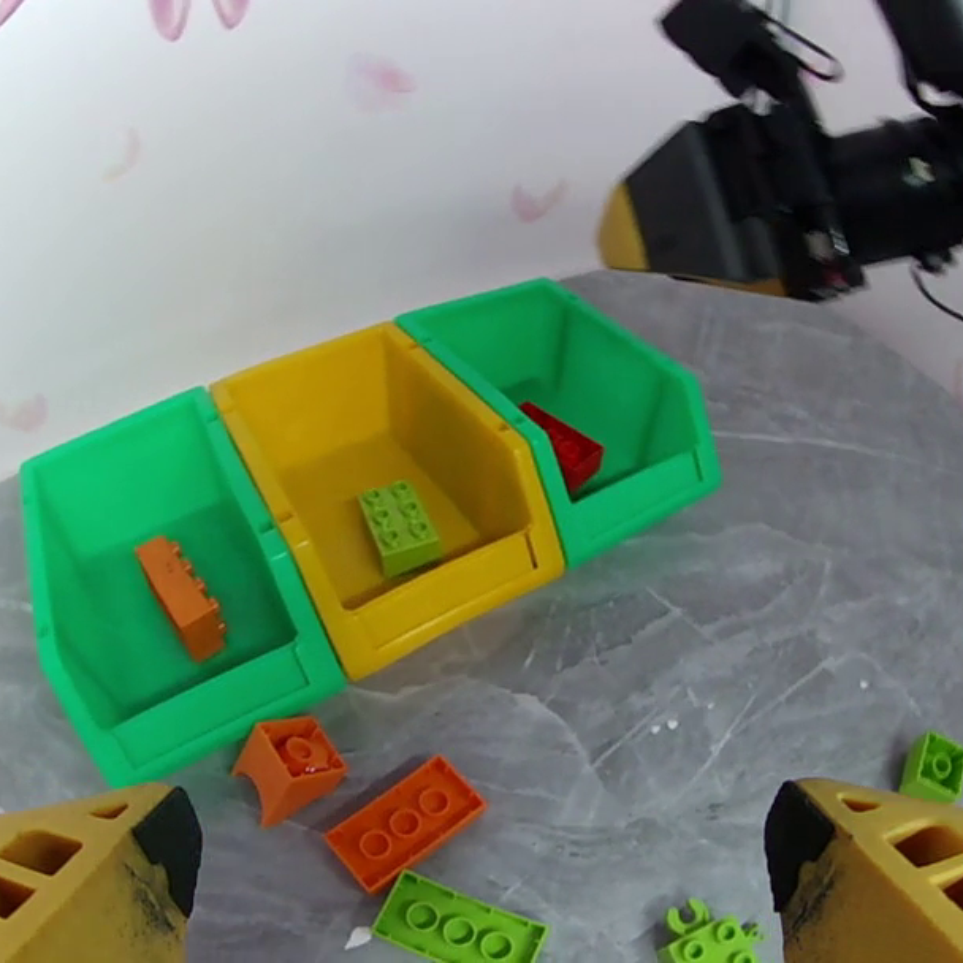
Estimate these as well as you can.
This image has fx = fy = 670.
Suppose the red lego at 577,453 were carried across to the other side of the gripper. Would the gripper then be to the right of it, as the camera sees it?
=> yes
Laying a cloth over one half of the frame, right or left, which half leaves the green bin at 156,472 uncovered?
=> right
